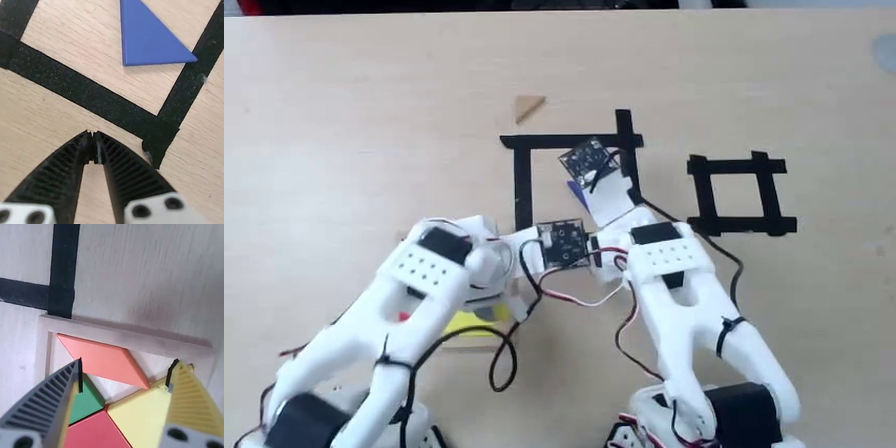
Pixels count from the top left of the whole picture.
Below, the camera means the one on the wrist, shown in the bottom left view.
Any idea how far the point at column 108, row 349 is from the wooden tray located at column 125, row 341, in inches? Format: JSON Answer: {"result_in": 0.5}
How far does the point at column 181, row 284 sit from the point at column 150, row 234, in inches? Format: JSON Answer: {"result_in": 1.4}
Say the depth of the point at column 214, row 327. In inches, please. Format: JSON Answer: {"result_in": 5.5}
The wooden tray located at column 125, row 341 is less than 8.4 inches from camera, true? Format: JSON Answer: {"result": true}
